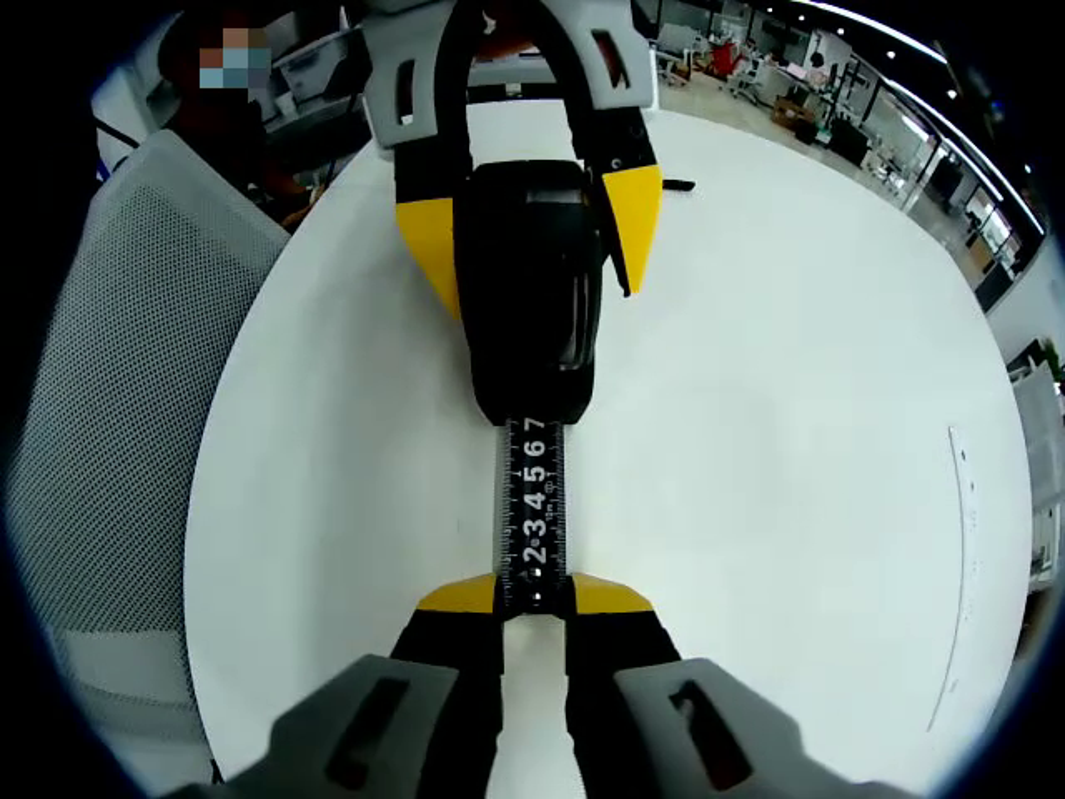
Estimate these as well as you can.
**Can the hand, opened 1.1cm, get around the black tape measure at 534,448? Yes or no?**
No.

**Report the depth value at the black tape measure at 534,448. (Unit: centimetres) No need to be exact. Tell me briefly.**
From where the picture was taken, the black tape measure at 534,448 is about 13cm away.

